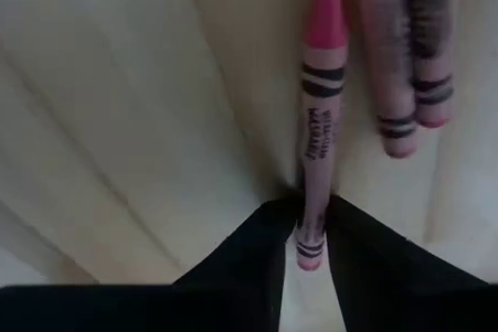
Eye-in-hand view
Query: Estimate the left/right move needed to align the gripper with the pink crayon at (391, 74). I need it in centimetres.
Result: right 1.3 cm
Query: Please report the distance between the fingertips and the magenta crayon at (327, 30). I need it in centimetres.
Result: 5.9 cm
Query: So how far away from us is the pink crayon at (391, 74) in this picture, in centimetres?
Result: 7.3 cm
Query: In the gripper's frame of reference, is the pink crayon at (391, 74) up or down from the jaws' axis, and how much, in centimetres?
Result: up 4.3 cm
